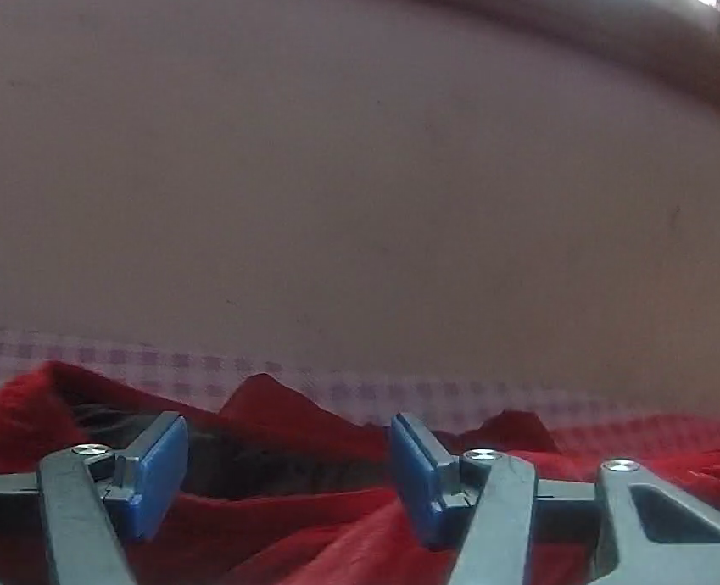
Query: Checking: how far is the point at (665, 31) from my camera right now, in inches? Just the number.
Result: 18
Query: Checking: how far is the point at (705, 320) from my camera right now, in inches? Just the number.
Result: 23
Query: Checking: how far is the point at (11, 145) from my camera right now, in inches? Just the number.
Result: 15
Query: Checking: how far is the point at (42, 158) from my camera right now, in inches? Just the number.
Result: 16
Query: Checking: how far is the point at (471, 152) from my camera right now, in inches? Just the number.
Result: 18
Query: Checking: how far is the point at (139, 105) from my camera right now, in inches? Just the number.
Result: 16
